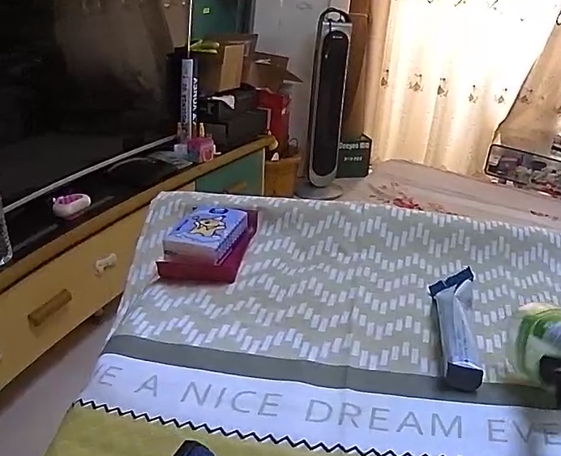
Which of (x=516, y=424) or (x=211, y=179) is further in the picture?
(x=211, y=179)

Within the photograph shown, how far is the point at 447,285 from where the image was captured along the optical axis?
38.9 cm

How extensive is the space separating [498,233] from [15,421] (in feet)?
4.220

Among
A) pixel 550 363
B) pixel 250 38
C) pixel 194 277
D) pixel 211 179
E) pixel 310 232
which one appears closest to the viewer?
pixel 550 363

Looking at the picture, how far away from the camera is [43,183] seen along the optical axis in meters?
1.531

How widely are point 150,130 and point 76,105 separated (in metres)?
0.389

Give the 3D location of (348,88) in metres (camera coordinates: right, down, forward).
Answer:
(0.338, -0.770, 2.656)

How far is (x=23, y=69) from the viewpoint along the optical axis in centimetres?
135.2

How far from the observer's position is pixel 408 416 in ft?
0.901

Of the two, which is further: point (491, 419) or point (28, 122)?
point (28, 122)

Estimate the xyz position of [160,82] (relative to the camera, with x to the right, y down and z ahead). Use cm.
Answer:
(-50.2, -58.8, 193.0)

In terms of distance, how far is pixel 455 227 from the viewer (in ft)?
1.551

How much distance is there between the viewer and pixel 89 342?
1.453m

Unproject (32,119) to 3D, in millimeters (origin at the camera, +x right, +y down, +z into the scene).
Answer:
(-809, -365, 1441)

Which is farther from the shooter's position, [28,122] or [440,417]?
[28,122]

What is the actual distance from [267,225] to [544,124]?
2.575 meters

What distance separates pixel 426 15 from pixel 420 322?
8.731 feet

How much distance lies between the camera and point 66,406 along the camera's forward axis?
1.220 metres

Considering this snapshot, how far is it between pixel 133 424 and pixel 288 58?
2.371 metres

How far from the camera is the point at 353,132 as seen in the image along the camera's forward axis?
2.865 m

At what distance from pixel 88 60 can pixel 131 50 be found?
0.207 meters

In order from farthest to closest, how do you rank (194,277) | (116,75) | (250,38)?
1. (250,38)
2. (116,75)
3. (194,277)

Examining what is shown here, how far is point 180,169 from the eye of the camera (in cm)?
177.8
